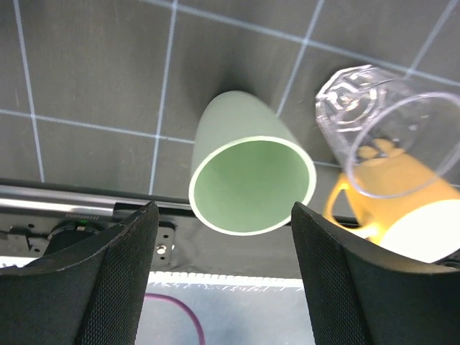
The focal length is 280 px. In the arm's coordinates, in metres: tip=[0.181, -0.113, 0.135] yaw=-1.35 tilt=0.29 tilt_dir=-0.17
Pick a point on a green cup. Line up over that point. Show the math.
Green cup: pixel (251, 176)
Going straight down, the gripper lands at: (209, 113)
Error right in the image ~ 0.030 m
Error up in the image ~ -0.034 m
Image right, in the arm's axes = (cos(yaw), sin(yaw)) = (cos(-1.35), sin(-1.35)) = (0.219, -0.976)
Image up, in the arm's axes = (-sin(yaw), cos(yaw)) = (0.976, 0.219)
Move = error right * image right + error up * image up = 0.030 * (0.219, -0.976) + (-0.034) * (0.976, 0.219) = (-0.027, -0.037) m
New position = tip + move = (0.181, -0.113) + (-0.027, -0.037) = (0.154, -0.150) m
Length of the move = sqrt((-0.027)**2 + (-0.037)**2) = 0.046 m
Lined up to begin with (within 0.02 m)? 0.046 >= 0.02, so no
